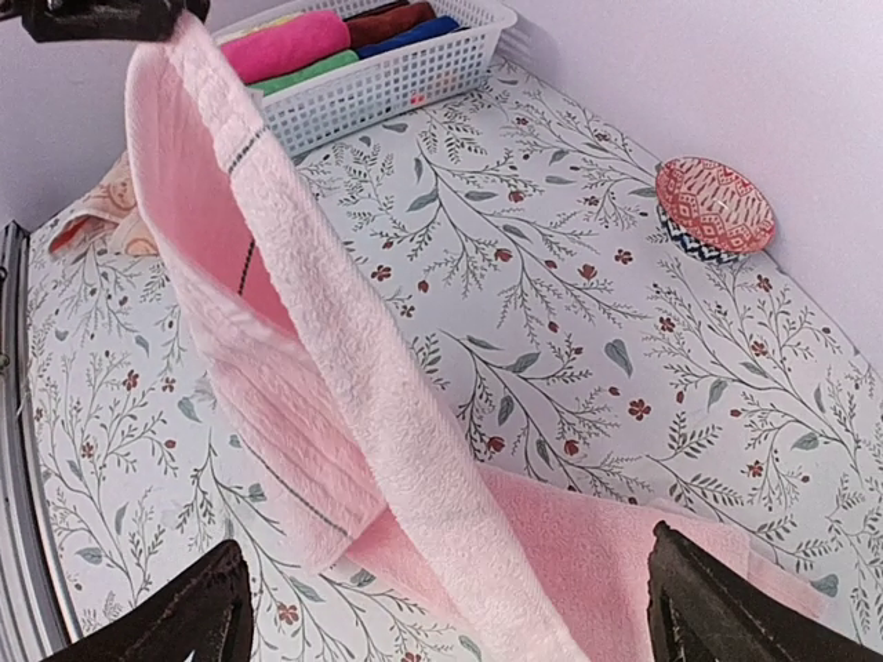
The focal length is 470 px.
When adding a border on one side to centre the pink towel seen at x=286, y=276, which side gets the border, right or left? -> left
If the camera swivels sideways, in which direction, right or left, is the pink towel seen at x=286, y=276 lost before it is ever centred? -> right
